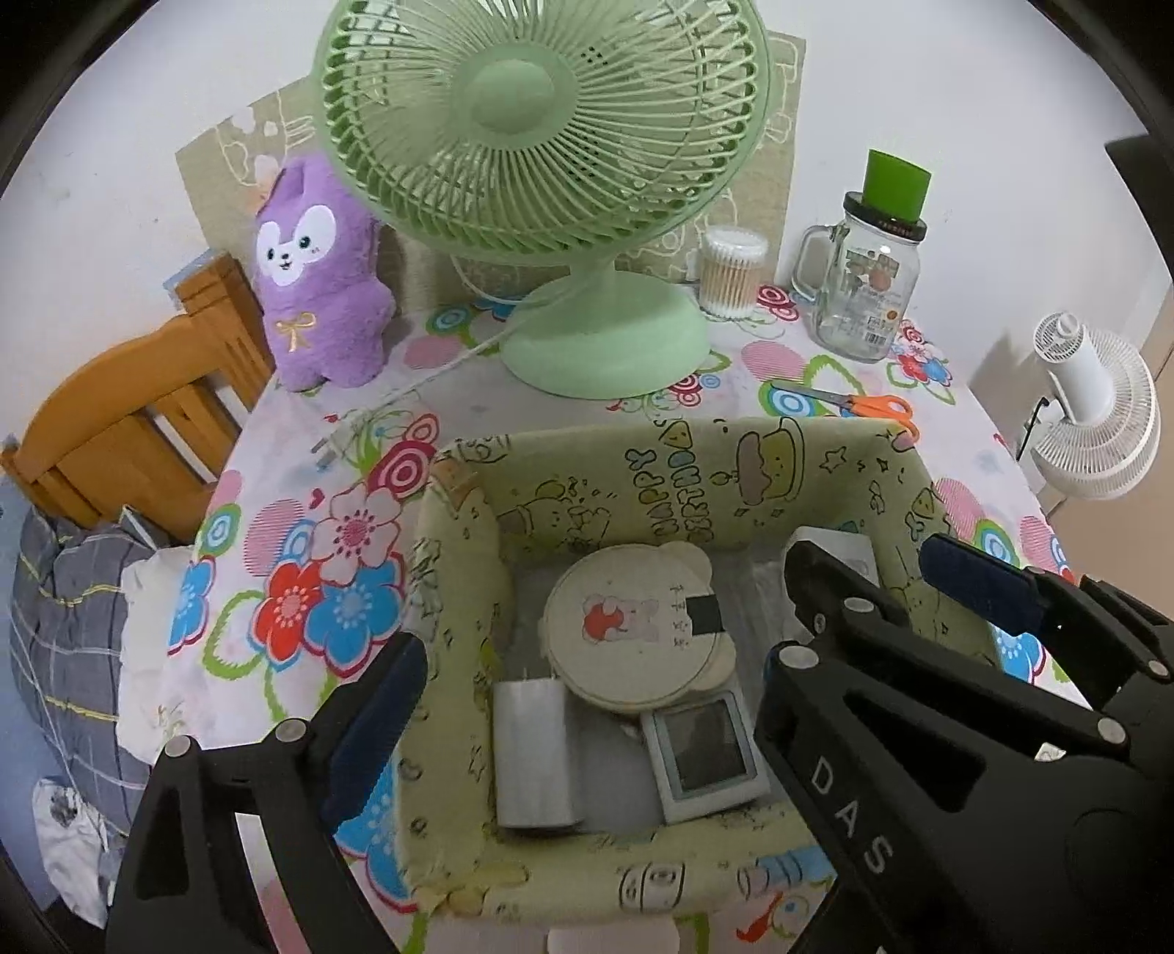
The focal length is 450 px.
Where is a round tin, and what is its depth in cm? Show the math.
Position in the image: (632, 632)
Endpoints: (542, 653), (717, 604)
Size in pixels = √((717 - 542)² + (653 - 604)²) = 182 px
Real size ≈ 7.5 cm
Depth = focal length × real size / size in pixels = 450 × 7.5 / 182 = 18.5 cm
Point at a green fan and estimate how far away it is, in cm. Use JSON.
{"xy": [544, 125], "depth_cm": 13.0}
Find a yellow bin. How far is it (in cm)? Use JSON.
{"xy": [661, 470], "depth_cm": 17.3}
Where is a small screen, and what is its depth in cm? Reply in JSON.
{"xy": [709, 756], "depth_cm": 15.6}
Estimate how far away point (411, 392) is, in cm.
33.4
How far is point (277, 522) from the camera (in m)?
0.271
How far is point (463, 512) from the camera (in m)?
0.163
